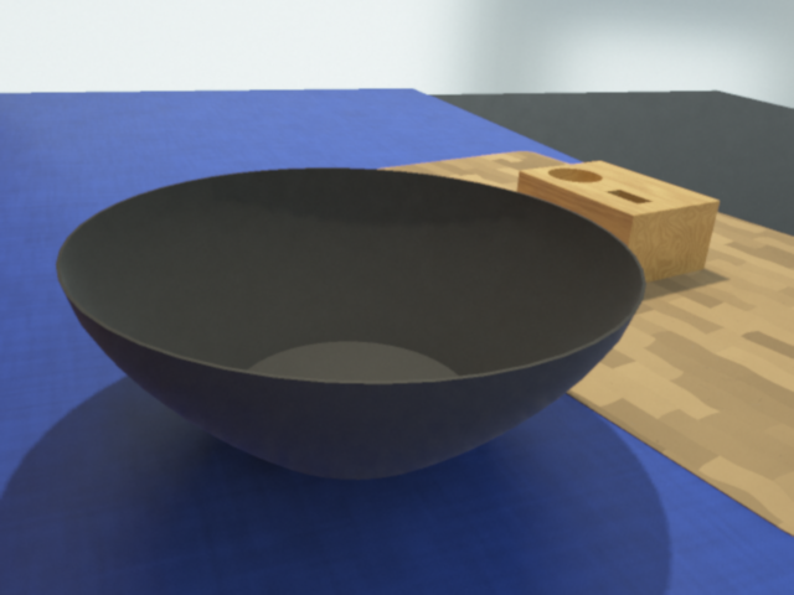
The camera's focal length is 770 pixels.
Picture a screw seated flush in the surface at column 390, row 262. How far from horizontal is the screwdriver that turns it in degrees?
40°.
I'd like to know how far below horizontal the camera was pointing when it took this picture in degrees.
24°.
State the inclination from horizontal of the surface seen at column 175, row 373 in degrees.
74°.
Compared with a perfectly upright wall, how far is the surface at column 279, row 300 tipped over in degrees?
45°.
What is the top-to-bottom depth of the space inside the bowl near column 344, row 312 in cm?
8.6 centimeters.
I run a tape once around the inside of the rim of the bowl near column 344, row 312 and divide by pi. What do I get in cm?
25.4 centimeters.
